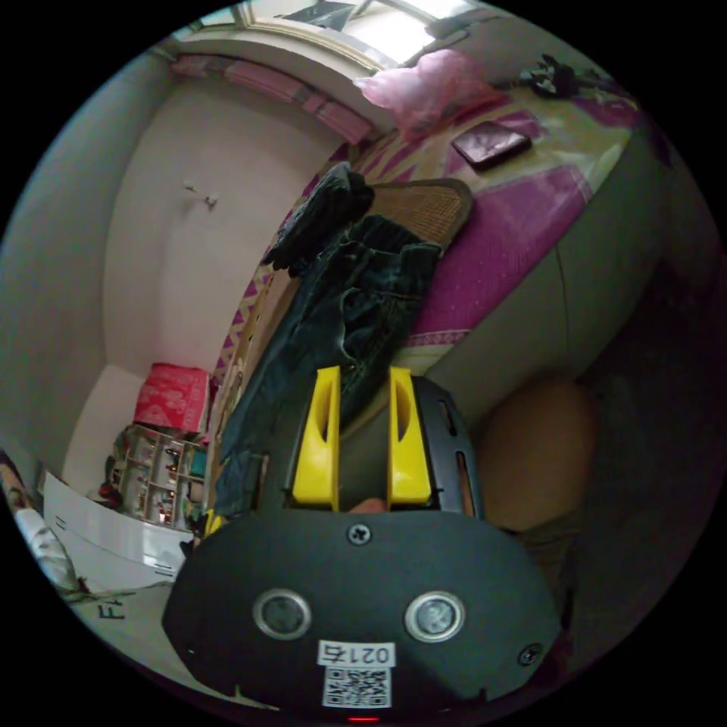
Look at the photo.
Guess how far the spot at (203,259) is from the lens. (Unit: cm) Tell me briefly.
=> The camera is 176cm from the spot at (203,259).
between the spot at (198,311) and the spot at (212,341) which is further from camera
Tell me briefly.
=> The spot at (212,341) is farther.
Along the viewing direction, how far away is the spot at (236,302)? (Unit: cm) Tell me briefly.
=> Somewhere near 225cm.
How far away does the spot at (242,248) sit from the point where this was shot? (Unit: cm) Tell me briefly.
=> 183cm from the camera.
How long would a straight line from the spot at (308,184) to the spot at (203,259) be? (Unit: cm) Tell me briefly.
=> 135cm or so.
